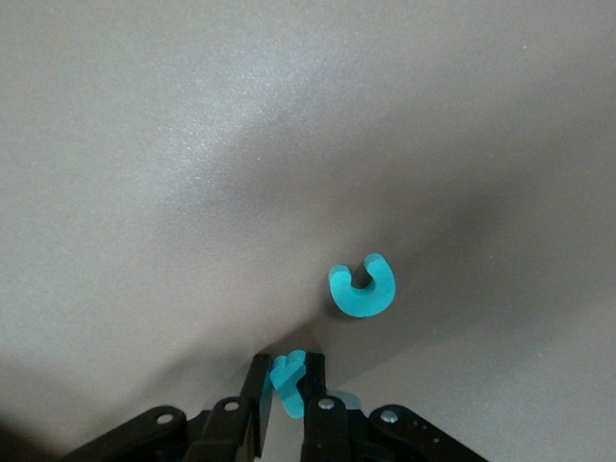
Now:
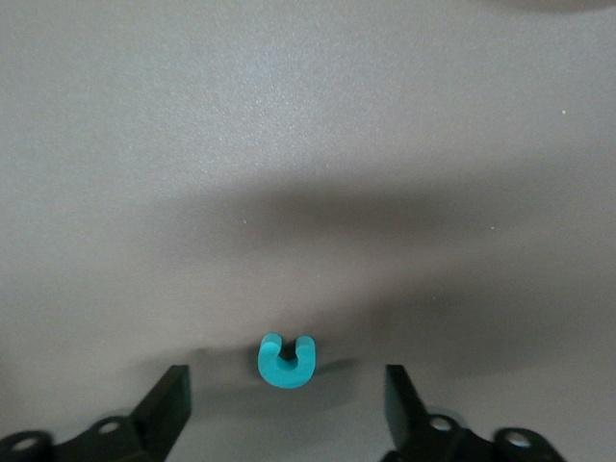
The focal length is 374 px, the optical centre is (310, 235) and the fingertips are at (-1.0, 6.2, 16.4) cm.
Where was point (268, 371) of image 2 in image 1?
[348, 303]
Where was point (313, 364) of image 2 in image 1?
[391, 277]
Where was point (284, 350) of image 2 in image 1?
[355, 278]
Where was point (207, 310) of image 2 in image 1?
[260, 269]
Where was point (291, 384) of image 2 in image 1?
[378, 307]
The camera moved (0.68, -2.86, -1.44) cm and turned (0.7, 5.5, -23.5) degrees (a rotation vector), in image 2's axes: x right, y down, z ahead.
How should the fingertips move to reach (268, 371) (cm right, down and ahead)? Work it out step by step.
In image 1: (348, 303)
Lens distortion: small
Corrected for the turn = (348, 303) rotated by (-0.7, -5.5, 23.5) degrees = (282, 310)
Parallax in y = 310 - 371 = -61 px
Pixels from centre = 310 - 235 = 75 px
Depth = (focal length * move down - pixels from centre * move ahead) / parallax = (374 * (-2.86) - 75 * (-1.44)) / (-61) = (-1069.64 - (-108)) / (-61) = -961.64 / (-61) = 15.8 cm
Right of the camera = (x - centre x) * depth / focal length = (268 - 310) * 15.8 / 374 = -1.8 cm
Down from the camera = (y - centre y) * depth / focal length = (371 - 235) * 15.8 / 374 = 5.7 cm
From the fingertips = (right, down, depth) - fingertips = (-1.8, 5.7, 15.8) - (-1.0, 6.2, 16.4) = (-0.8, -0.5, -0.6) cm
Between the fingers? yes
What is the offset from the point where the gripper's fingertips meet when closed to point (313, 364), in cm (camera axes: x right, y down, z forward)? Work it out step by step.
In image 1: (391, 277)
Lens distortion: small
Corrected for the turn = (391, 277) rotated by (-0.7, -5.5, 23.5) degrees = (331, 302)
Parallax in y = 302 - 364 = -62 px
Pixels from centre = 302 - 235 = 67 px
Depth = (focal length * move down - pixels from centre * move ahead) / parallax = (374 * (-2.86) - 67 * (-1.44)) / (-62) = (-1069.64 - (-96.48)) / (-62) = -973.16 / (-62) = 15.7 cm
Right of the camera = (x - centre x) * depth / focal length = (313 - 310) * 15.7 / 374 = 0.1 cm
Down from the camera = (y - centre y) * depth / focal length = (364 - 235) * 15.7 / 374 = 5.4 cm
From the fingertips = (right, down, depth) - fingertips = (0.1, 5.4, 15.7) - (-1.0, 6.2, 16.4) = (1.1, -0.8, -0.7) cm
Between the fingers? yes
